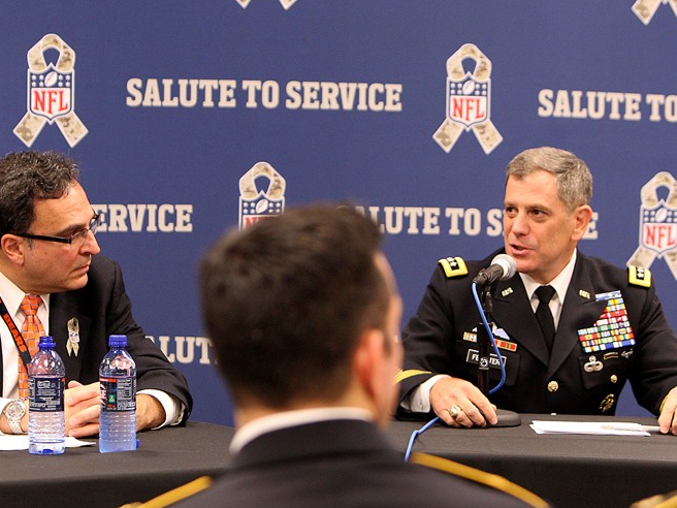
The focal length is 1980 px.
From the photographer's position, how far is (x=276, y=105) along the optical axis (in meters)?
7.73

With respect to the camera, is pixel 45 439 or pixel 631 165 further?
pixel 631 165

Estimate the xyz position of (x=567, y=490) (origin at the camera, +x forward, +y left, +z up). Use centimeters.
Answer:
(436, -50, -52)

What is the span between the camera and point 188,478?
4056 mm

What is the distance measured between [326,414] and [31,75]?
571cm

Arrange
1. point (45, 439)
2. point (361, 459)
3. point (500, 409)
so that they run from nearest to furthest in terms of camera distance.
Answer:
point (361, 459) < point (45, 439) < point (500, 409)

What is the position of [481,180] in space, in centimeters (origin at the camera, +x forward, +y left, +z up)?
(788, -57, 29)

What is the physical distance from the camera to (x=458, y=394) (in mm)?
5188

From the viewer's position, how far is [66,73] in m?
7.64

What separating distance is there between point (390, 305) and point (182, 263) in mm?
5641

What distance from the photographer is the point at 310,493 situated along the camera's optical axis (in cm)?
201

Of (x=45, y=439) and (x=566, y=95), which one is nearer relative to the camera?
(x=45, y=439)

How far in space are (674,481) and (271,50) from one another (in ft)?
12.5

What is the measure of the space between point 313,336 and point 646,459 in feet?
7.75

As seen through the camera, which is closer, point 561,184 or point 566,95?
point 561,184

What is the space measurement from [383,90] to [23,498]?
4.20m

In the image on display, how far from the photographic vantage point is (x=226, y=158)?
25.4 ft

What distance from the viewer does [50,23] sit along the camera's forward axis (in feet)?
25.1

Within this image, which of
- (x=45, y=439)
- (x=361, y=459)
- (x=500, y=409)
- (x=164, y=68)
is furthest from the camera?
(x=164, y=68)

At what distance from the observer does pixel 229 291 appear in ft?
6.97

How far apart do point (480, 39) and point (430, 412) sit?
8.91 feet

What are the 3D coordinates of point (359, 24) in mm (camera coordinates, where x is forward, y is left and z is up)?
(7775, -83, 900)

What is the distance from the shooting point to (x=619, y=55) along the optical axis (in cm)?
792
